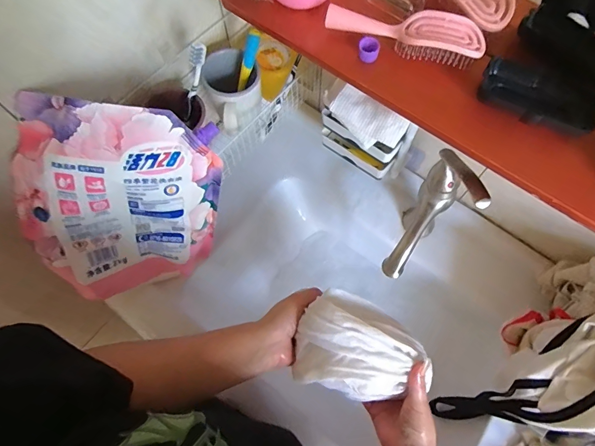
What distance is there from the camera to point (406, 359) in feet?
1.378

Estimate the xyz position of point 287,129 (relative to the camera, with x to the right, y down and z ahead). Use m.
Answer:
(-0.016, -0.159, 0.625)

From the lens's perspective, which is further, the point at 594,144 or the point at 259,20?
the point at 259,20

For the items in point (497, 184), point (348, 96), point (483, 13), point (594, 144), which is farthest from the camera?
point (497, 184)

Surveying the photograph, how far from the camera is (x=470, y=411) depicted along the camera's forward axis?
0.535 meters

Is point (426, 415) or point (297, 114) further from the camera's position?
point (297, 114)

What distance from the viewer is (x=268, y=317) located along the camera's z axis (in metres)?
0.460

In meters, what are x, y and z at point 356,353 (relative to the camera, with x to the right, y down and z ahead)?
(0.066, 0.145, 0.405)

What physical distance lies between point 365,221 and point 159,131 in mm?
373

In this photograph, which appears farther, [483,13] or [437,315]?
[437,315]

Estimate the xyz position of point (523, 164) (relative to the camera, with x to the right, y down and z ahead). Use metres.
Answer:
(0.231, -0.060, 0.360)

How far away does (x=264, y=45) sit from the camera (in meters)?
0.573

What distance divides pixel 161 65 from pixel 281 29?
19.0 centimetres

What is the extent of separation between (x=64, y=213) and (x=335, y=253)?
44.5cm

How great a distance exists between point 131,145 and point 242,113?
0.605ft

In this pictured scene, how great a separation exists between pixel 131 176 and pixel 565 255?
0.605m

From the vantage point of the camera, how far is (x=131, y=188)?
0.437 metres

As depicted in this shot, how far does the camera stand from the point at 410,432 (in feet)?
1.370

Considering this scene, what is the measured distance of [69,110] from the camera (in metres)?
0.393

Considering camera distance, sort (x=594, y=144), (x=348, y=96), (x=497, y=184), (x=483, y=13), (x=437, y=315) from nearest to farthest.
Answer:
(x=594, y=144)
(x=483, y=13)
(x=348, y=96)
(x=497, y=184)
(x=437, y=315)

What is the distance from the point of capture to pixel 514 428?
0.498m

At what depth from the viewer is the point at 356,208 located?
647 millimetres

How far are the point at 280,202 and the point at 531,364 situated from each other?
18.08 inches
